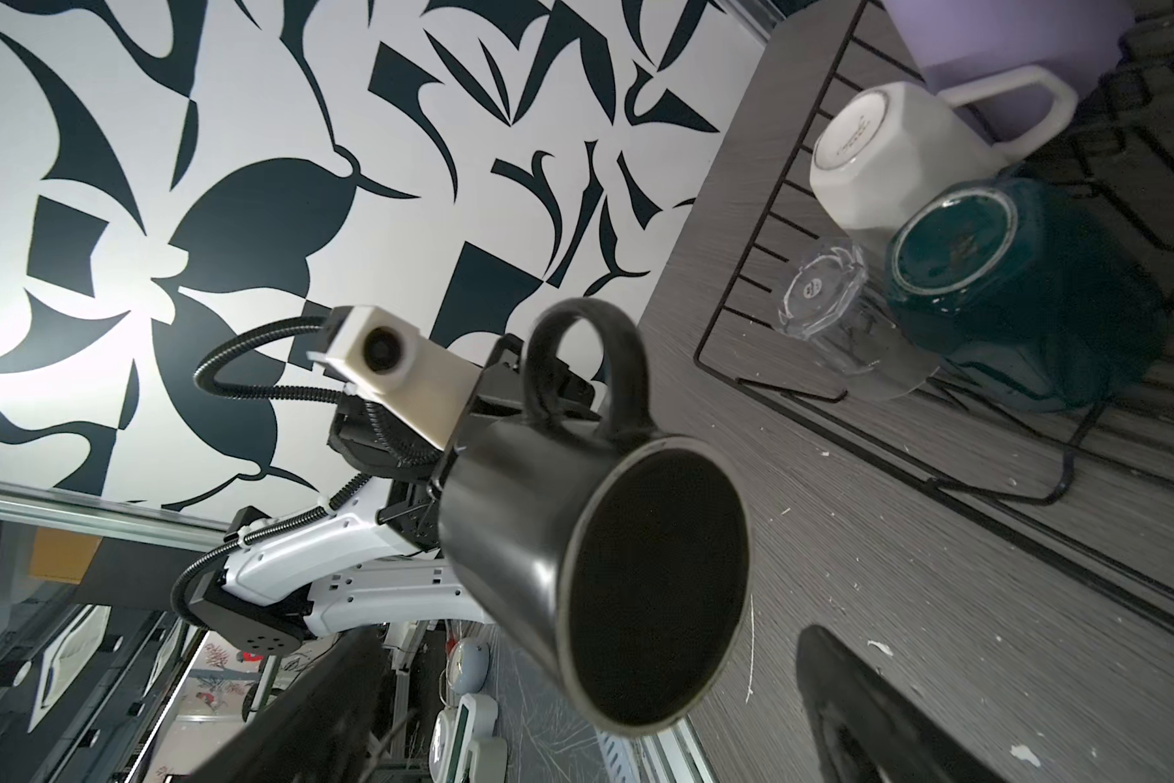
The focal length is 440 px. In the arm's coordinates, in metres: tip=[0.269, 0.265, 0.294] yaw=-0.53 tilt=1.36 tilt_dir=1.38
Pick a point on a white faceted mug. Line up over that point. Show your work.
White faceted mug: at (893, 162)
Going straight down, the gripper lands at: (1095, 734)
Offset right in the image ≈ 0.087 m (as if seen from straight overhead; perspective puts the point's pixel left of the landing spot)
Offset up in the image ≈ 0.225 m
Image right, in the arm's axes = (cos(yaw), sin(yaw)) = (cos(-0.53), sin(-0.53)) = (0.863, -0.506)
Image up, in the arm's axes = (-sin(yaw), cos(yaw)) = (0.506, 0.863)
Move = offset right · image right + offset up · image up = 0.087 · (0.863, -0.506) + 0.225 · (0.506, 0.863) = (0.189, 0.150) m
Target = tip + move = (0.269, 0.265) + (0.189, 0.150) = (0.458, 0.415) m
Length of the move = √(0.189² + 0.150²) = 0.241 m
Lined up before the move (within 0.02 m)? 0.241 ≥ 0.02, so no
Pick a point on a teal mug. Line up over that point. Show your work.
Teal mug: at (996, 285)
Going straight down, the gripper lands at: (1095, 734)
Offset right in the image ≈ 0.085 m (as if seen from straight overhead; perspective puts the point's pixel left of the landing spot)
Offset up in the image ≈ 0.123 m
Image right, in the arm's axes = (cos(yaw), sin(yaw)) = (cos(-0.53), sin(-0.53)) = (0.863, -0.506)
Image up, in the arm's axes = (-sin(yaw), cos(yaw)) = (0.506, 0.863)
Move = offset right · image right + offset up · image up = 0.085 · (0.863, -0.506) + 0.123 · (0.506, 0.863) = (0.136, 0.063) m
Target = tip + move = (0.269, 0.265) + (0.136, 0.063) = (0.405, 0.328) m
Length of the move = √(0.136² + 0.063²) = 0.150 m
Lined up before the move (within 0.02 m)? 0.150 ≥ 0.02, so no
